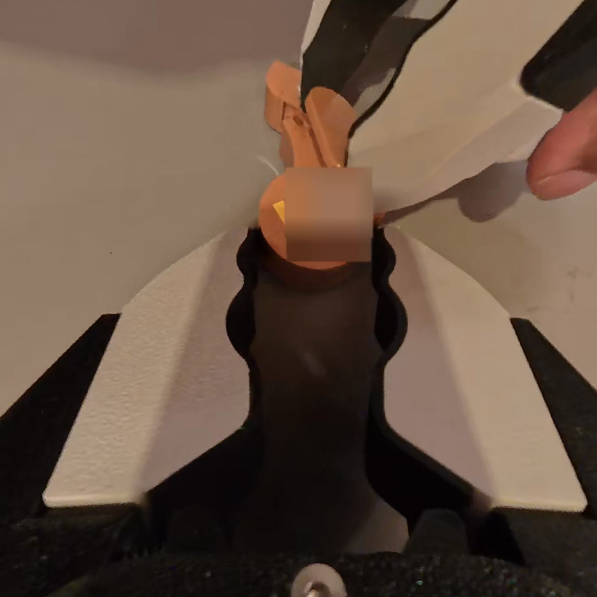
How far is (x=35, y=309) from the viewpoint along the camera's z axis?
147mm

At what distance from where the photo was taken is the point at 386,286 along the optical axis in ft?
0.335

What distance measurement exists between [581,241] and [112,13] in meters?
0.180

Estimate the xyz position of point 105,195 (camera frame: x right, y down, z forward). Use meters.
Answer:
(-0.061, -0.034, 0.153)

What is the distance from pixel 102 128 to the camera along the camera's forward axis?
0.157 meters

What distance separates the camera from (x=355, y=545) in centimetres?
13.7

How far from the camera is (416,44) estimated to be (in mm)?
85

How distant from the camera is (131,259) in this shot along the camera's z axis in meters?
0.150

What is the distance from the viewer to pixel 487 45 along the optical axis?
7.4cm

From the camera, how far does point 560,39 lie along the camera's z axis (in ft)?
0.208

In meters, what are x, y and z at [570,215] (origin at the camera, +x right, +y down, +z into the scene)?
(0.092, -0.029, 0.155)

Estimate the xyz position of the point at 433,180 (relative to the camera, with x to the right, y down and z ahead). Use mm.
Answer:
(28, -24, 94)

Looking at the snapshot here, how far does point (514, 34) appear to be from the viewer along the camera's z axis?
0.069 metres
